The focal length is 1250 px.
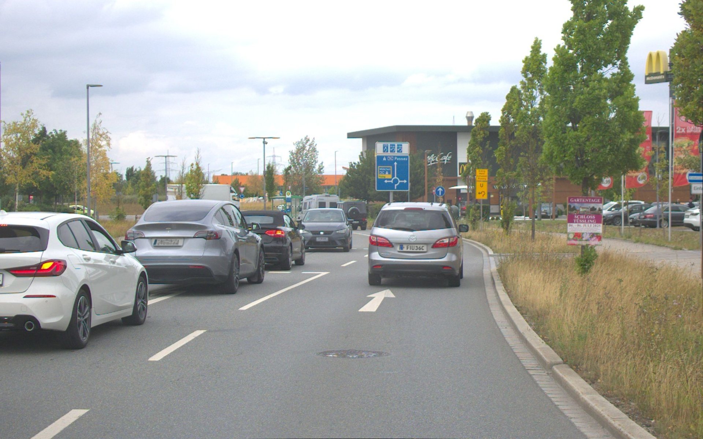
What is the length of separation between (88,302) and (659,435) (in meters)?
6.78

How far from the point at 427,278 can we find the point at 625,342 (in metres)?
10.8

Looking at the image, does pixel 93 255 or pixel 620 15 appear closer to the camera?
pixel 93 255

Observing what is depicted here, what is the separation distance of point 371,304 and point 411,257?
3.49 m

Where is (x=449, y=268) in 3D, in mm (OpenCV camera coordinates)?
(1806, 953, 22478)

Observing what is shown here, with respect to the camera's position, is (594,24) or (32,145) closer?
(594,24)

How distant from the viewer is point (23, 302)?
12.4m

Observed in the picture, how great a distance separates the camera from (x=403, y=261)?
2268 centimetres

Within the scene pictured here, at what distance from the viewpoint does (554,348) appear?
12562mm

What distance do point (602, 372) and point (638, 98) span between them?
11.6 m

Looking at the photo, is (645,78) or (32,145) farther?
(32,145)

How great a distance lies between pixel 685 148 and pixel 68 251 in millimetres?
47890

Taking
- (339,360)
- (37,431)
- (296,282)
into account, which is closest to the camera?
(37,431)

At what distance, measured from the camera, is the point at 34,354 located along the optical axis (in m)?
12.8

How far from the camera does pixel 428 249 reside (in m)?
22.7

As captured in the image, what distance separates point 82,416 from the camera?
29.9ft

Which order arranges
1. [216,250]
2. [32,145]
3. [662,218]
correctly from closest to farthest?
1. [216,250]
2. [32,145]
3. [662,218]

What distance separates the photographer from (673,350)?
1166 cm

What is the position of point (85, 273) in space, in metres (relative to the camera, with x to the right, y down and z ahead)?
(-2.71, 0.59, 12.91)

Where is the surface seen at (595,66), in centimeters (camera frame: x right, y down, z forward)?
(427, -256, 2180)

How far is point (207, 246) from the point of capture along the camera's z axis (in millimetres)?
20631

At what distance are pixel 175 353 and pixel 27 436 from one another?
15.0 ft

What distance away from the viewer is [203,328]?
1570 centimetres
